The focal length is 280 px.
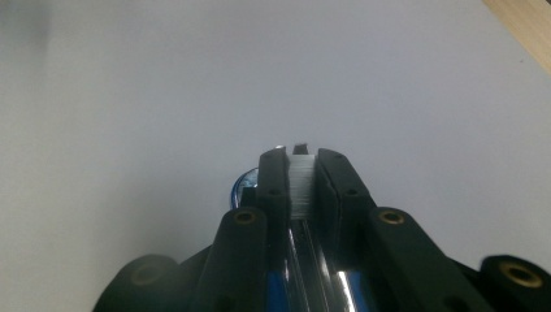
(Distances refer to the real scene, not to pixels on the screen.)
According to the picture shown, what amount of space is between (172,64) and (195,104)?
4.0 cm

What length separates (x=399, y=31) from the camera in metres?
0.219

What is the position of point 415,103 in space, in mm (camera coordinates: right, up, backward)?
(93, 34, -186)

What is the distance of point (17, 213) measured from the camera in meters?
0.143

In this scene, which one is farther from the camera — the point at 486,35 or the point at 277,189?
the point at 486,35

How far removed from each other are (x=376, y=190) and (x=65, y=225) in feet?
0.533

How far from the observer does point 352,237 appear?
0.075 meters

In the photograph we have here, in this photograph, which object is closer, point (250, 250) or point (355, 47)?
point (250, 250)

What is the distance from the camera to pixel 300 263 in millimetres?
90

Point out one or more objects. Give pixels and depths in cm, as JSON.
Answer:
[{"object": "stapler", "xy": [302, 189], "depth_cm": 9.8}]

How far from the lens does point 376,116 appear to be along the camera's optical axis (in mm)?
180

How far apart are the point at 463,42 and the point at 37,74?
12.09 inches

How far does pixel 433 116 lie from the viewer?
181 mm

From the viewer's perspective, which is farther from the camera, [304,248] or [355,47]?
[355,47]

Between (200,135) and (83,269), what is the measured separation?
8.8 centimetres

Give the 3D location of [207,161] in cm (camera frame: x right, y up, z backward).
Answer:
(-3.8, -0.4, -16.0)

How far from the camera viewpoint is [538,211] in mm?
153

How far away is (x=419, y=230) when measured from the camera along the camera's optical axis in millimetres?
64
